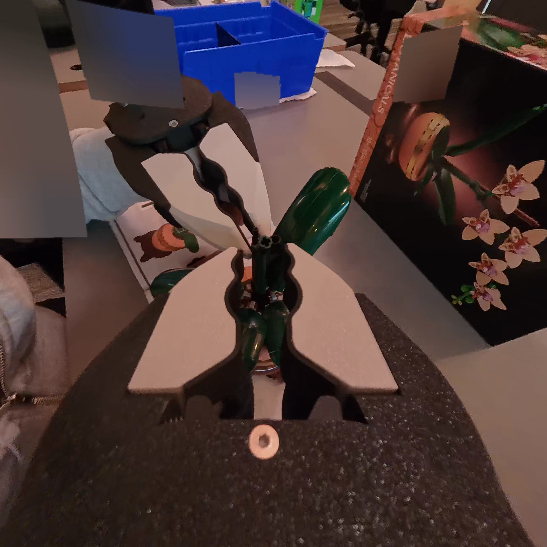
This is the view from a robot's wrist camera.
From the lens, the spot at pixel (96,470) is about 4.5 cm away.
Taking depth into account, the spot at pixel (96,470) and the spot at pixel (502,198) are 28.4 cm apart.
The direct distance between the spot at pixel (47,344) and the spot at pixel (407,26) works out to 46.6 cm.
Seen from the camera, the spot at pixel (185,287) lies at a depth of 9.5 cm.
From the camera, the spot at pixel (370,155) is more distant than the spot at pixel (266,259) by 17.0 cm.
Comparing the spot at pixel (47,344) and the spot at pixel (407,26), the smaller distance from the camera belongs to the spot at pixel (407,26).
